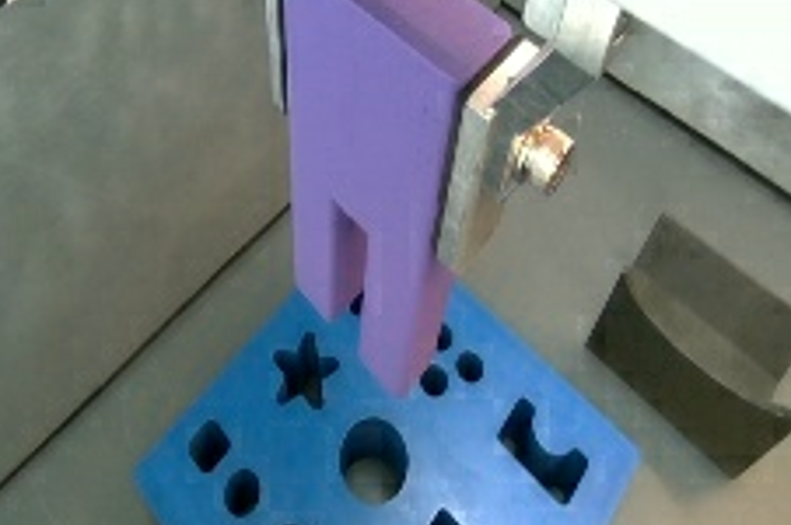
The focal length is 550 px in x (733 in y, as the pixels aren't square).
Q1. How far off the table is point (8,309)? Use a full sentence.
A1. Point (8,309) is 6.2 cm above the table.

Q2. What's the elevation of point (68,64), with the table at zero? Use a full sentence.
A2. Measured up from the table, point (68,64) is at 12.9 cm.

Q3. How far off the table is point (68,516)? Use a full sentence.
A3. Point (68,516) is 0.0 cm above the table.

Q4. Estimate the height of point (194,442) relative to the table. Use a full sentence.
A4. Point (194,442) is 4.5 cm above the table.

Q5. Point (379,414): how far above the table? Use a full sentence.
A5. Point (379,414) is 5.0 cm above the table.

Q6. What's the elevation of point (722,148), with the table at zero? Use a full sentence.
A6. Relative to the table, the height of point (722,148) is 0.0 cm.

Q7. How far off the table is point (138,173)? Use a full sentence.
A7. Relative to the table, the height of point (138,173) is 7.1 cm.

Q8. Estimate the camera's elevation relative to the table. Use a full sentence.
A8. The lens's height over the table is 38.1 cm.

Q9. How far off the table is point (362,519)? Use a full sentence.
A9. Measured up from the table, point (362,519) is at 5.0 cm.

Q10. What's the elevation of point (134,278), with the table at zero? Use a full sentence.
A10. Point (134,278) is 3.4 cm above the table.

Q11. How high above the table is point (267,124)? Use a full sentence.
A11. Point (267,124) is 4.8 cm above the table.

